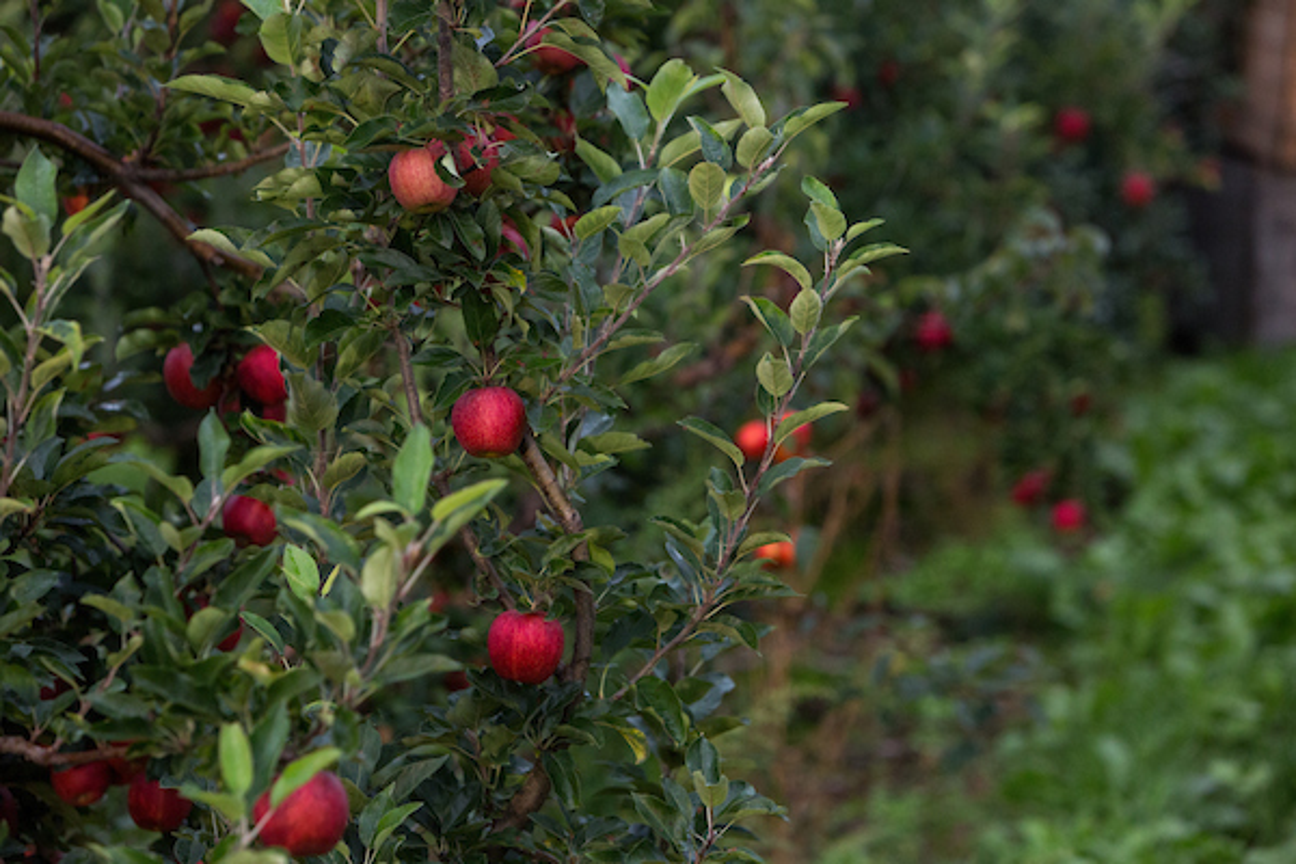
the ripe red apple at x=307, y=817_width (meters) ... 0.07
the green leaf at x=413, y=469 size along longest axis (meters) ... 0.07
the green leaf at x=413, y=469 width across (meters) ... 0.03
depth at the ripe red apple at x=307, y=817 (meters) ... 1.32
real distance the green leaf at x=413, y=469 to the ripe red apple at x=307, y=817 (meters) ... 0.28
